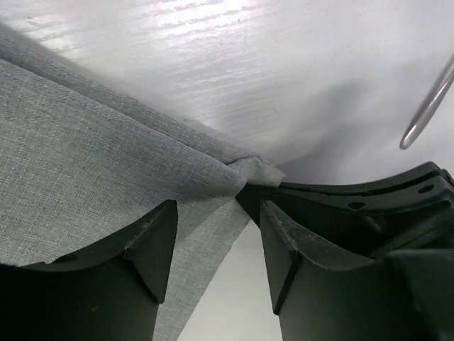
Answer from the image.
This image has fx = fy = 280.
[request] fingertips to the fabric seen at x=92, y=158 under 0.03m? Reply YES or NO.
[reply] NO.
